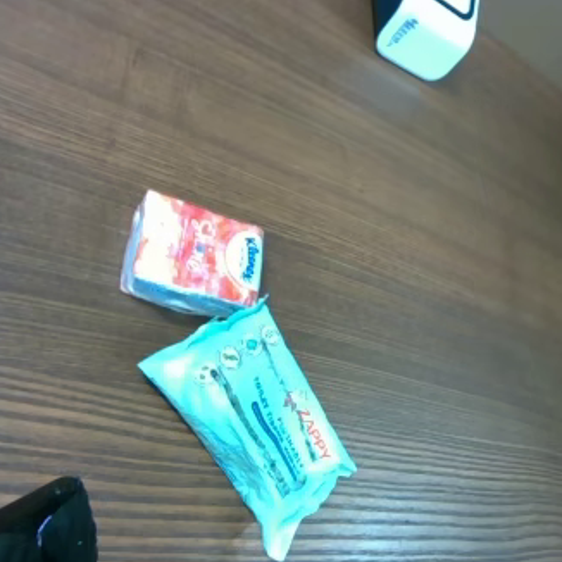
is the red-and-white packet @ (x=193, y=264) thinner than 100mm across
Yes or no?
Yes.

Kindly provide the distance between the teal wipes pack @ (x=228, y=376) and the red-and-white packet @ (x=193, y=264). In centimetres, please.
The distance is about 6.4cm.

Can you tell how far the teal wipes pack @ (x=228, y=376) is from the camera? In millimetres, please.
292mm or so.

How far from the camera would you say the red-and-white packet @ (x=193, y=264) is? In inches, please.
11.9in from the camera.

